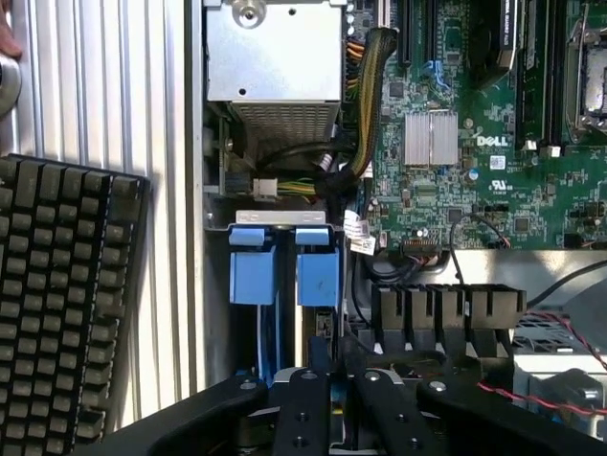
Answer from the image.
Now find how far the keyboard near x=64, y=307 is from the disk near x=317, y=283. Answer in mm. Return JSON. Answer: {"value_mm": 255}
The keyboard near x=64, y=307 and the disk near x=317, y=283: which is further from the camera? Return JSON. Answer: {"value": "keyboard"}
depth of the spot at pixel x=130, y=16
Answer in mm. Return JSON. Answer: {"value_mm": 344}
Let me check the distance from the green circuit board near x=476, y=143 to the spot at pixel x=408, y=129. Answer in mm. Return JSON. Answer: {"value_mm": 62}
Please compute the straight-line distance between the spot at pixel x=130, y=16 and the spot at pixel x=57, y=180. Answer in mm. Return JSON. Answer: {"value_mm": 164}
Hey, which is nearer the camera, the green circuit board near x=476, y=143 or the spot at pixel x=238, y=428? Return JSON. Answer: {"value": "spot at pixel x=238, y=428"}
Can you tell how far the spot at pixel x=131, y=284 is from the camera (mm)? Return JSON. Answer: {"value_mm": 341}
